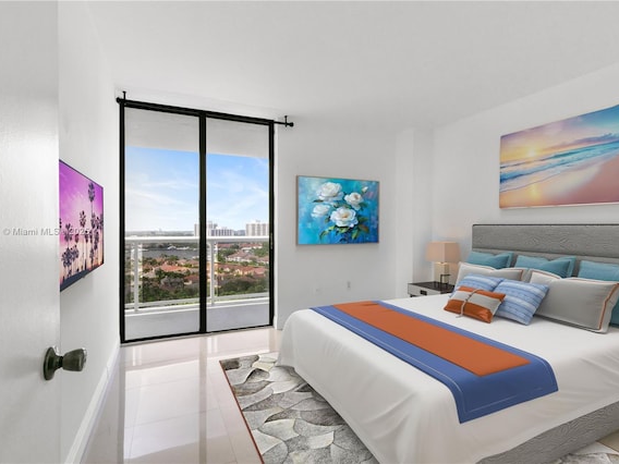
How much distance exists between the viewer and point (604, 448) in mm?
2014

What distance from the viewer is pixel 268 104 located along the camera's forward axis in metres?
3.77

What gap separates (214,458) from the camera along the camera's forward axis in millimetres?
1895

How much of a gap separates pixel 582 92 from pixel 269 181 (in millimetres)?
3275

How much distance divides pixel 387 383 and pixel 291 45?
2445 millimetres

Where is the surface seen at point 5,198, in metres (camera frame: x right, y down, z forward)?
(-0.51, -0.06, 0.55)

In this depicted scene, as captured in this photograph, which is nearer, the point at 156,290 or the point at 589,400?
the point at 589,400

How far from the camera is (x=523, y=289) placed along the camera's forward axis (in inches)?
107

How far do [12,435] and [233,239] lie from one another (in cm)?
373

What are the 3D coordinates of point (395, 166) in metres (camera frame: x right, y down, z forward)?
(1.26, -0.97, 5.01)

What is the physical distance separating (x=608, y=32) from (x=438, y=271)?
112 inches

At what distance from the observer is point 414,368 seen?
1.83 m

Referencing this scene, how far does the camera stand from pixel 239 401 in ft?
8.15

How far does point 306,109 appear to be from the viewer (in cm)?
397

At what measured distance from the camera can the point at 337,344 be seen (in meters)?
2.27

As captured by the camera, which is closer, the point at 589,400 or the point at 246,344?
the point at 589,400

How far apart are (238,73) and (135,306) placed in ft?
9.13

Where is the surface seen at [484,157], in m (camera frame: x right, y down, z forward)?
(2.03, -0.87, 3.99)

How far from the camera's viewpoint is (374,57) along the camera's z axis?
2.80 metres

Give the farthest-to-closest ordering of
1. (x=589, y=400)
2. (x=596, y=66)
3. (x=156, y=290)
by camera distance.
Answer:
(x=156, y=290) → (x=596, y=66) → (x=589, y=400)

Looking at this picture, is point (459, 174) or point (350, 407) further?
point (459, 174)

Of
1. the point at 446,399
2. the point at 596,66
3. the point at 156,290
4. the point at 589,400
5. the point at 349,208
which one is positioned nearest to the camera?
the point at 446,399

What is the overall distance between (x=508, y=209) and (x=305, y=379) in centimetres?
281
